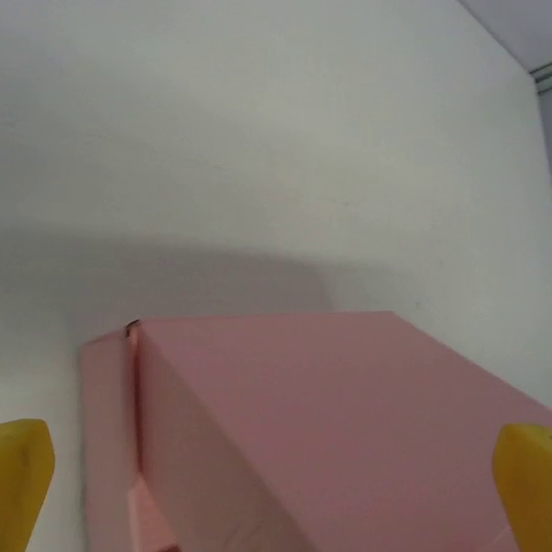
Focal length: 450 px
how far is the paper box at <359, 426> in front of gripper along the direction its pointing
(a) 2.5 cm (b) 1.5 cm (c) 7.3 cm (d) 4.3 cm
a

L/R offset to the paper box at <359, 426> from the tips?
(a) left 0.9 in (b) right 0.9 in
b

